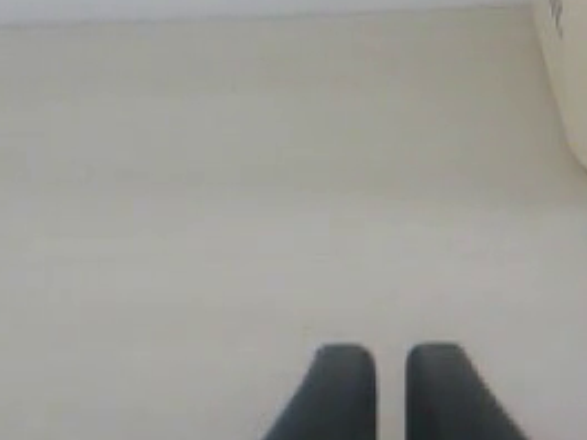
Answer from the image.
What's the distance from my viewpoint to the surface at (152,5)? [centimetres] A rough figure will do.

Close to 68 cm.

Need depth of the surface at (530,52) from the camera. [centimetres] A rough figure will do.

Somewhere near 61 cm.

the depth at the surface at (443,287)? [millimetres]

Close to 439 mm.

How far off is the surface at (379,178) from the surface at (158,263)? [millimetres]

Approximately 111 mm.

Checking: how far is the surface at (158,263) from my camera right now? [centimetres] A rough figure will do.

47 cm from the camera.

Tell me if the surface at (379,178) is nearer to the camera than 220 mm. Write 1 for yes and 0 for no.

0

